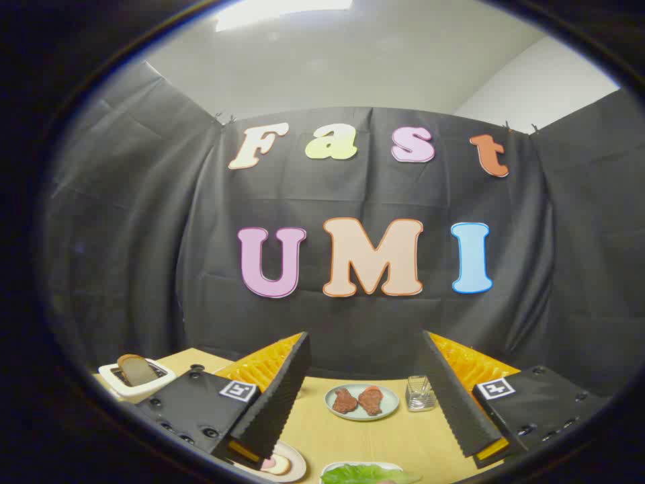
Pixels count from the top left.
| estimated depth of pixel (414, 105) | 170.6 centimeters |
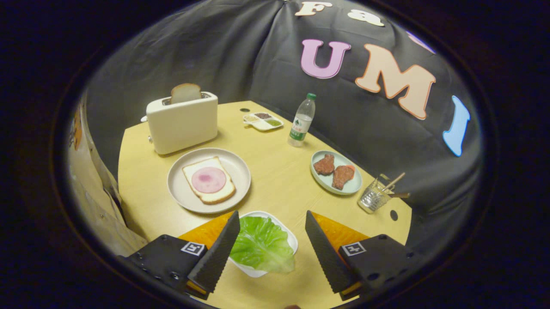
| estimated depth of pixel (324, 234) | 9.1 centimeters |
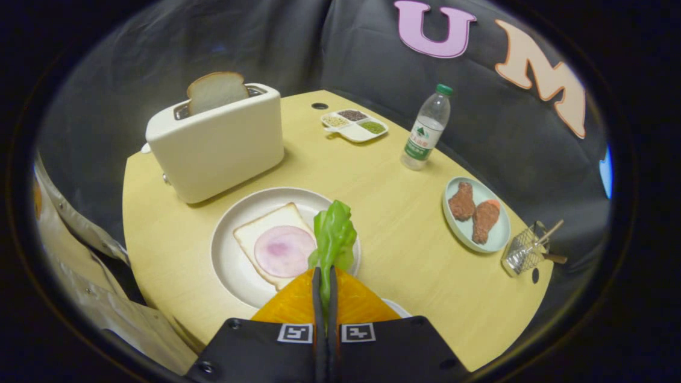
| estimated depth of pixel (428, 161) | 47.9 centimeters |
